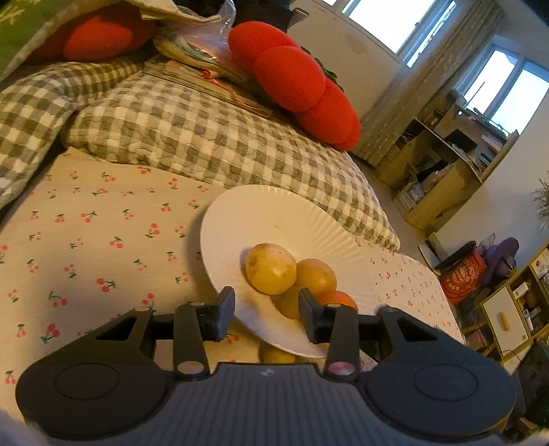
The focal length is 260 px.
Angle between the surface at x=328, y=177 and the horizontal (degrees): 21
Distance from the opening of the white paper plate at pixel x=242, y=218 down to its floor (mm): 33
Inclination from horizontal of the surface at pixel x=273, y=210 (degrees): 31
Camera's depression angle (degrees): 36
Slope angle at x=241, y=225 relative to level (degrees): 29
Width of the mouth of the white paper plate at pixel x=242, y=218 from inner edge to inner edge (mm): 194
